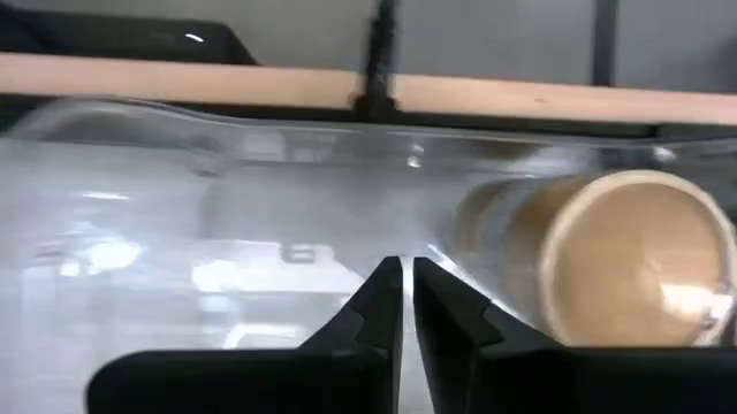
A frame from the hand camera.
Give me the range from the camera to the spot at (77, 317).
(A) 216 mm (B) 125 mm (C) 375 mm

(A) 216 mm

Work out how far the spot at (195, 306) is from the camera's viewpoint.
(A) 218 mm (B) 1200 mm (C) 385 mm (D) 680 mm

(A) 218 mm

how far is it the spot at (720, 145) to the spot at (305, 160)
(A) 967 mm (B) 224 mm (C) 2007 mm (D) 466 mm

(B) 224 mm

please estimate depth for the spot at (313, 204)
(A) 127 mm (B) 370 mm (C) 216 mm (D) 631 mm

(C) 216 mm

